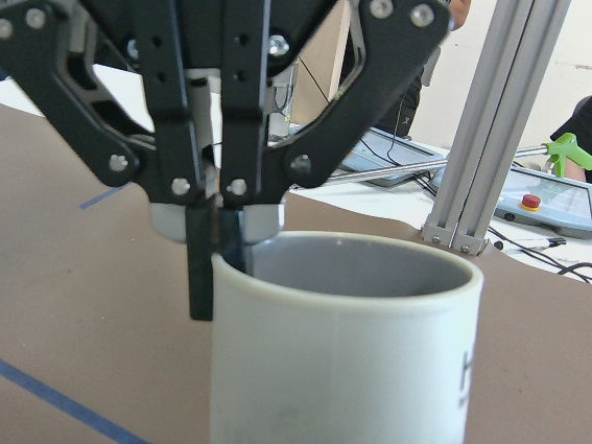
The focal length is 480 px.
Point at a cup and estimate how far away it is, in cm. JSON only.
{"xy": [342, 345], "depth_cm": 10.4}
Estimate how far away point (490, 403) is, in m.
0.368
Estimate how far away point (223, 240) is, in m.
0.136
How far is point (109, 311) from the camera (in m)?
0.413
